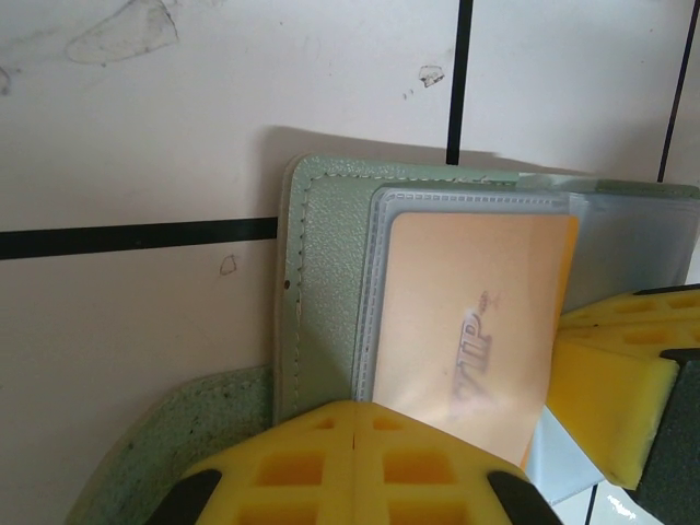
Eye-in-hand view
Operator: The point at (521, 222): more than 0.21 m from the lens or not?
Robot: No.
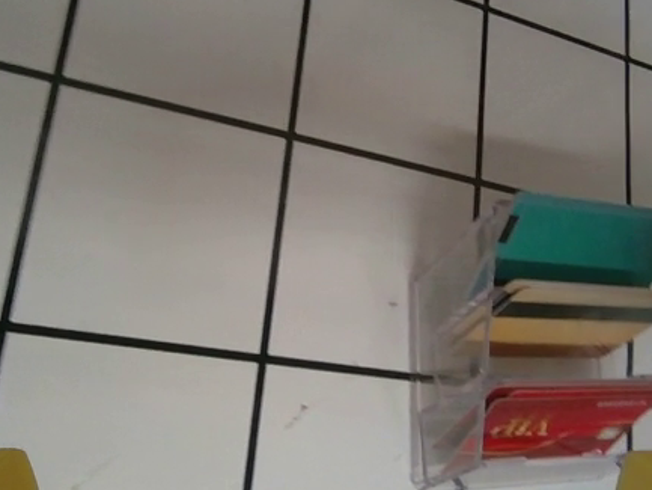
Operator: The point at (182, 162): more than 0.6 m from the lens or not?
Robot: No.
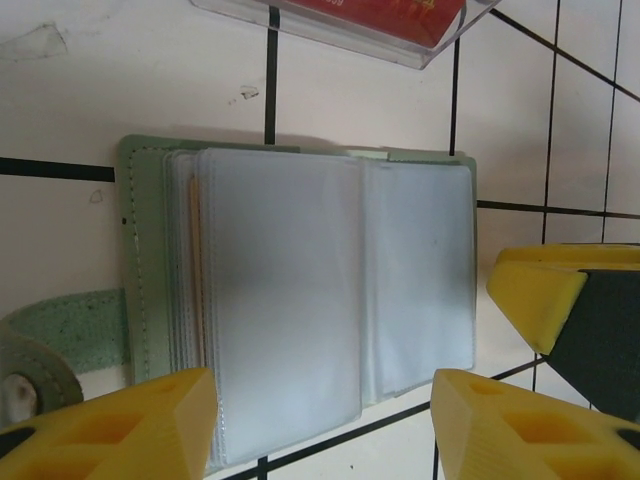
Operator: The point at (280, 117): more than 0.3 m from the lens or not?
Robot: No.
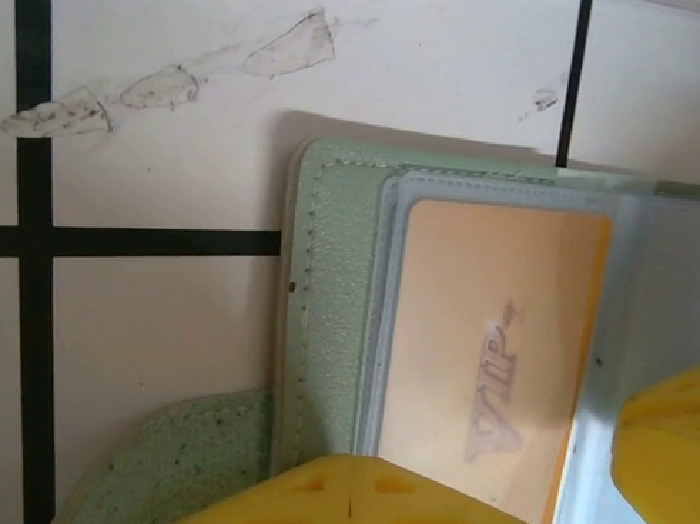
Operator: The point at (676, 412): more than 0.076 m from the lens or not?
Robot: Yes.
